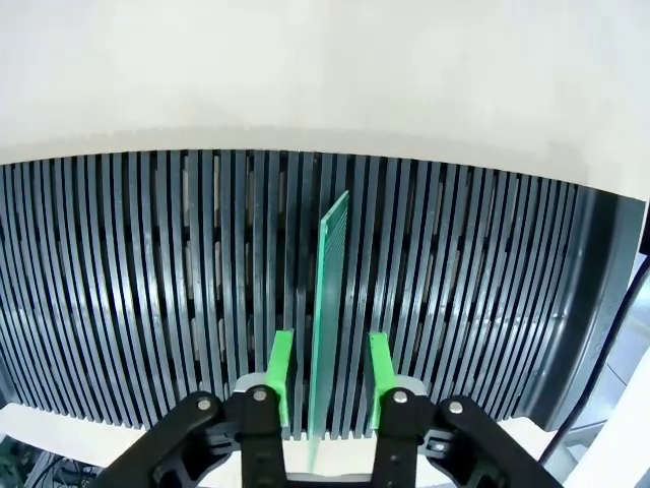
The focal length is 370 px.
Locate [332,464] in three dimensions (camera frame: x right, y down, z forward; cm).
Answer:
(0.6, 16.7, 25.6)

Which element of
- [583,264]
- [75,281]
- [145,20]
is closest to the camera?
[145,20]

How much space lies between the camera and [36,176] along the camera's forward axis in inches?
5.94

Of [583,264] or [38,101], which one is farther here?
[583,264]

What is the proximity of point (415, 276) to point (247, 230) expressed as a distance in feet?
0.30

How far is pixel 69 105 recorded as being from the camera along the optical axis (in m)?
0.16

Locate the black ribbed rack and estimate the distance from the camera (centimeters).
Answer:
[152,254], 17.2 centimeters

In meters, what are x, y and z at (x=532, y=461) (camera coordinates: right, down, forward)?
(0.052, 0.052, 0.070)

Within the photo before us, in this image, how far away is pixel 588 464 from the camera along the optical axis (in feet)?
1.16

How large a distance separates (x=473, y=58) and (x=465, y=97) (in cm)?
2.5

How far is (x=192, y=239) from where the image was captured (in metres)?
0.17

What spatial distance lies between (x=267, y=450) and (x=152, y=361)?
5.53 inches

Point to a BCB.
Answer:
(327, 295)

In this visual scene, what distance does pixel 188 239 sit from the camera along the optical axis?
177 mm

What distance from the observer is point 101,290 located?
0.17 metres

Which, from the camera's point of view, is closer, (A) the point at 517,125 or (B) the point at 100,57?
(B) the point at 100,57

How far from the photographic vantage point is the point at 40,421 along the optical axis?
0.22m

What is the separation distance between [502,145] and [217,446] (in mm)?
208

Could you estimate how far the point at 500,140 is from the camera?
192 mm
